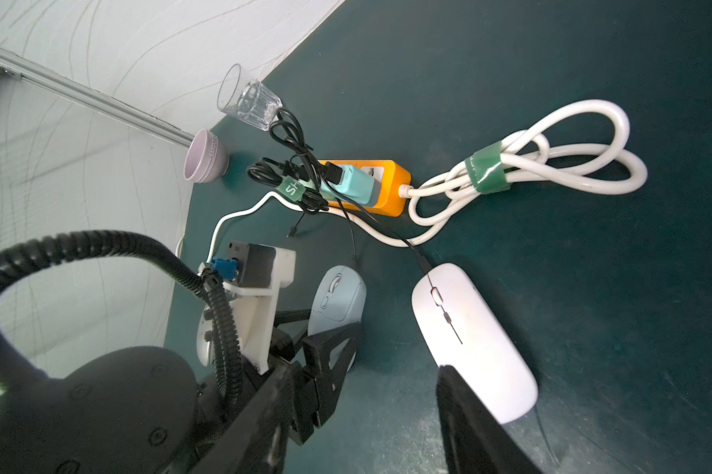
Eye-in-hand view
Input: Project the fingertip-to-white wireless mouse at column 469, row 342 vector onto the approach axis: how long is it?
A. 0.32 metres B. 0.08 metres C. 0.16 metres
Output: B
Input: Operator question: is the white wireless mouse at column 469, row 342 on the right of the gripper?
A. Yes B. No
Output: A
